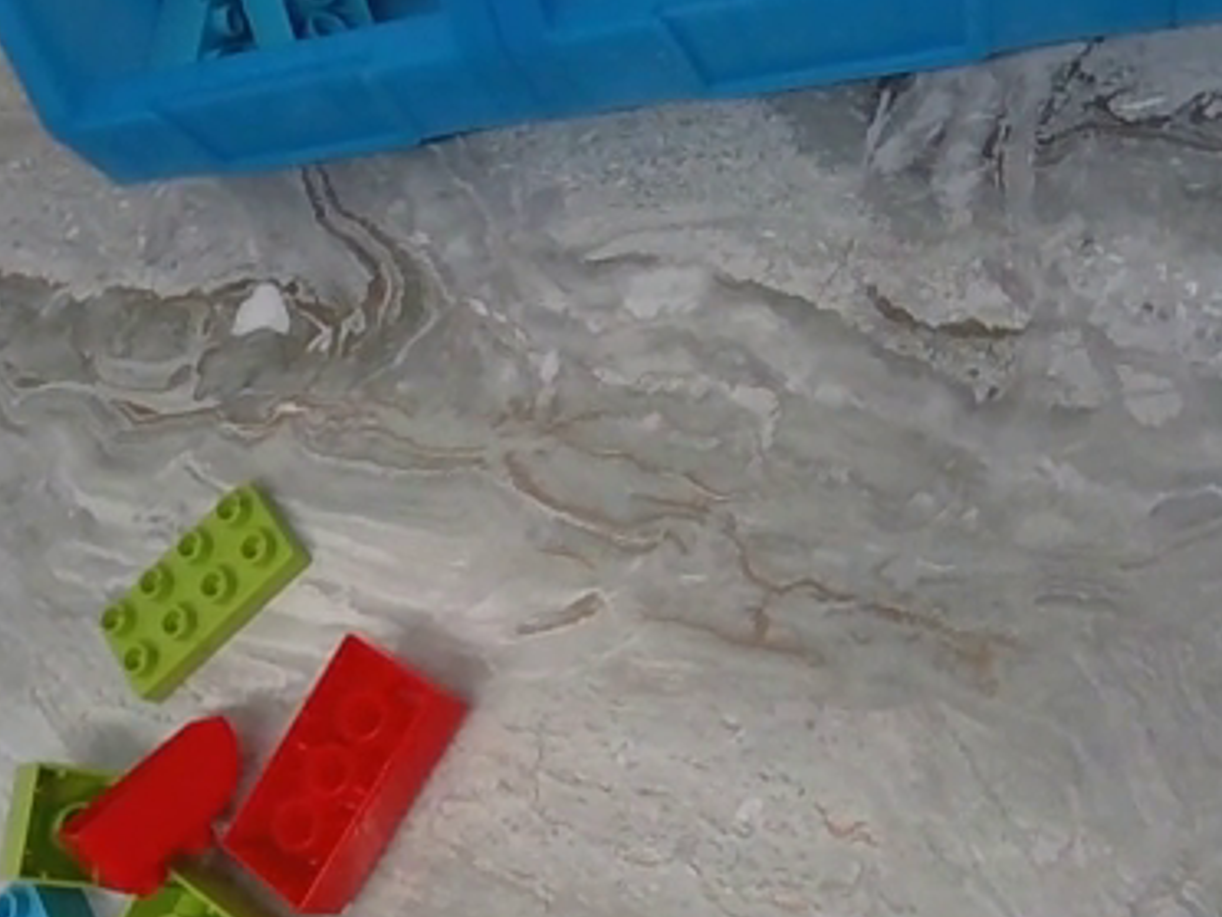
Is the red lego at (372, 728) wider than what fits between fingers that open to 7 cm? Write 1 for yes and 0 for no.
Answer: 0
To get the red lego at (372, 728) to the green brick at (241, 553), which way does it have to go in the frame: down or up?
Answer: up
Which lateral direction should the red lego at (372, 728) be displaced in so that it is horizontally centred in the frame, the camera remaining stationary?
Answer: right
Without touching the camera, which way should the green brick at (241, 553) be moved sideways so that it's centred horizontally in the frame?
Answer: right
